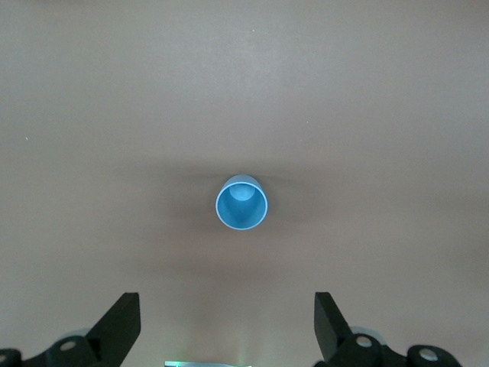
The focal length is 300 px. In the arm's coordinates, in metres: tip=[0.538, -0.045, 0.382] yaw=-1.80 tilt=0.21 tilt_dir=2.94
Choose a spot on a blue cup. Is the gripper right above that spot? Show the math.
Blue cup: pixel (241, 202)
Spot straight below the gripper: (239, 158)
Offset right in the picture ≈ 0.002 m
Offset up in the picture ≈ -0.083 m
Picture right, in the arm's axes = (cos(yaw), sin(yaw)) = (cos(-1.80), sin(-1.80)) = (-0.227, -0.974)
Picture up, in the arm's axes = (-sin(yaw), cos(yaw)) = (0.974, -0.227)
Move = offset right × picture right + offset up × picture up = 0.002 × (-0.227, -0.974) + (-0.083) × (0.974, -0.227) = (-0.081, 0.017) m
New position = tip + move = (0.538, -0.045) + (-0.081, 0.017) = (0.457, -0.028) m
Length of the move = √((-0.081)² + 0.017²) = 0.083 m
Lined up (within 0.02 m)? 0.083 ≥ 0.02, so no
